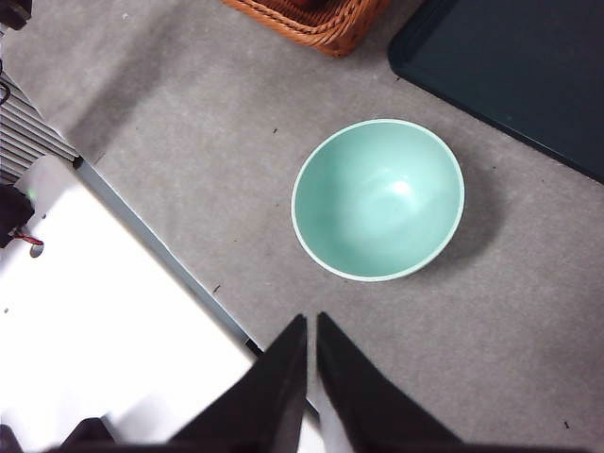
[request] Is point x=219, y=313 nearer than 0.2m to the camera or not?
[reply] nope
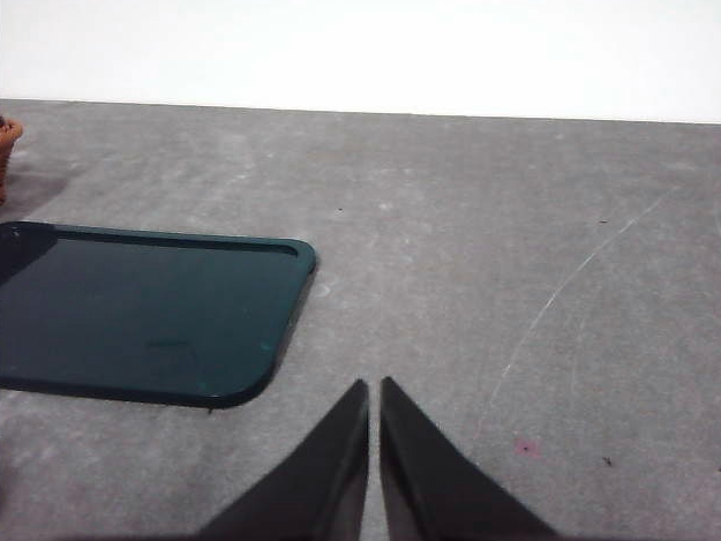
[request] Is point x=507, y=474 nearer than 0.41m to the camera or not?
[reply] yep
